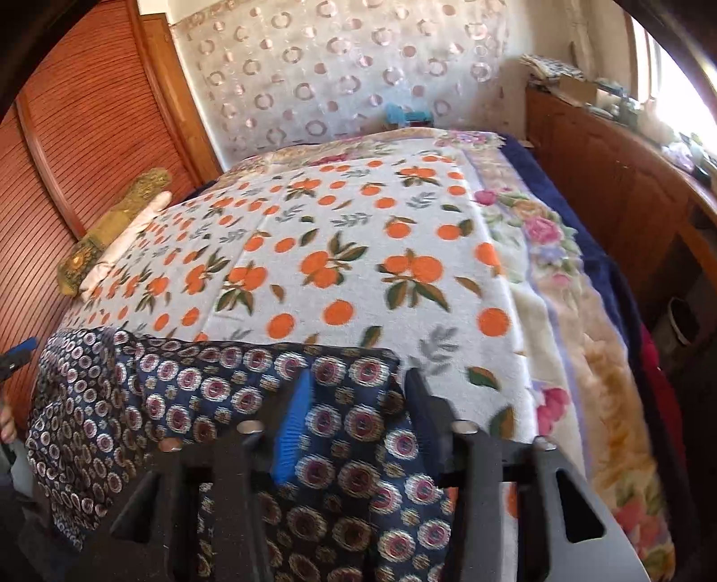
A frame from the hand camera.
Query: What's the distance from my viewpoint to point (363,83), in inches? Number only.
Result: 56.7
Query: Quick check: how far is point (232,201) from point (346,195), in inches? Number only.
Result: 8.0
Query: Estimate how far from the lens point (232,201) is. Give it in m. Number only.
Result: 0.394
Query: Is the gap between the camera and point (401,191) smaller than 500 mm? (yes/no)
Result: yes
